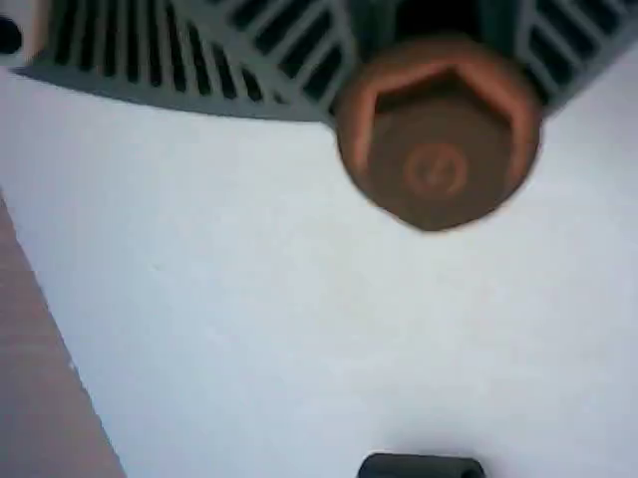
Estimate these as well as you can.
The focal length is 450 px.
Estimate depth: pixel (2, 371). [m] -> 0.162 m
